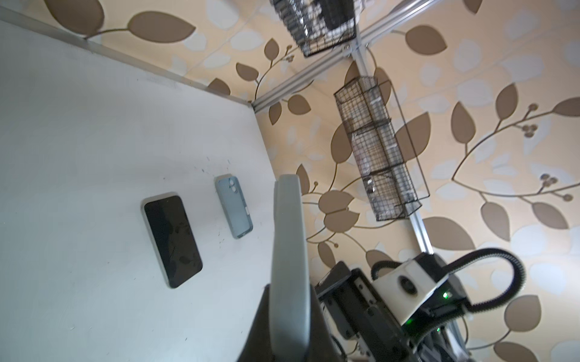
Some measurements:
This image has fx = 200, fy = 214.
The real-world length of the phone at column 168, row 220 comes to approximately 145 mm.
